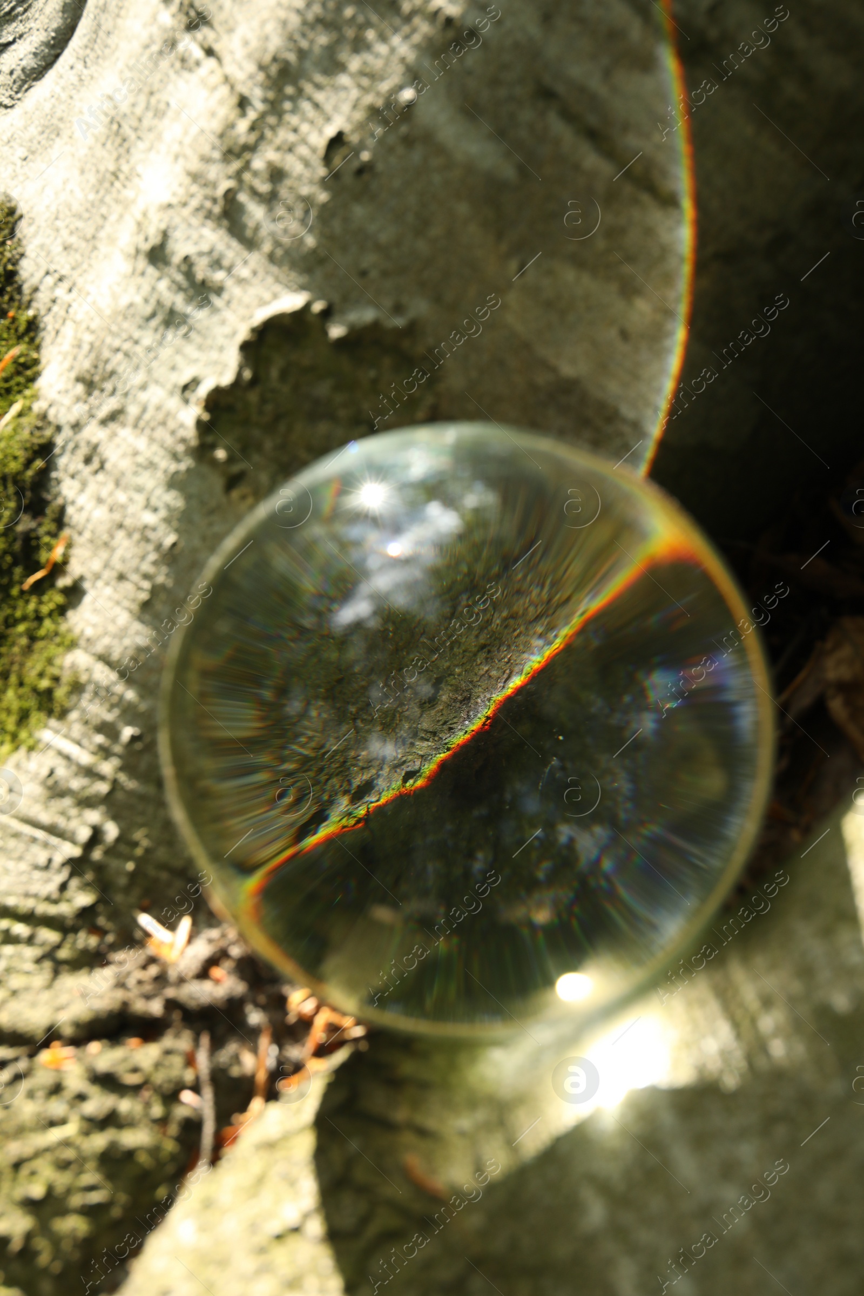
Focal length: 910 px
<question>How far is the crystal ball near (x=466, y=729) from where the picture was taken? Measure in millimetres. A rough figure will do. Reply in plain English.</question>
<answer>The depth is 123 millimetres.</answer>
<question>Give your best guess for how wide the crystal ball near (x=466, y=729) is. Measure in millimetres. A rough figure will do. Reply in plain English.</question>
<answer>I'd say 80 millimetres.</answer>
